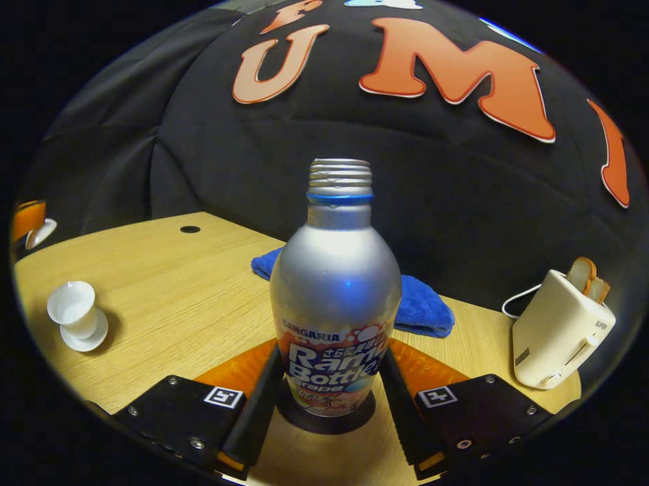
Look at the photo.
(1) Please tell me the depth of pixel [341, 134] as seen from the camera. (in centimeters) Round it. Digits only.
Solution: 38
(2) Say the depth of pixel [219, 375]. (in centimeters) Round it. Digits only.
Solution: 8
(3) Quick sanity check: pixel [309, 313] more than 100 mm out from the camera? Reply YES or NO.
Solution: NO.
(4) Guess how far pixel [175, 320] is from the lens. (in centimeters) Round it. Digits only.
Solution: 19
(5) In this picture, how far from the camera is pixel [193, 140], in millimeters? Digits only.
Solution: 470
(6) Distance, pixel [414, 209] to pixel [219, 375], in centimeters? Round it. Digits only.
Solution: 38
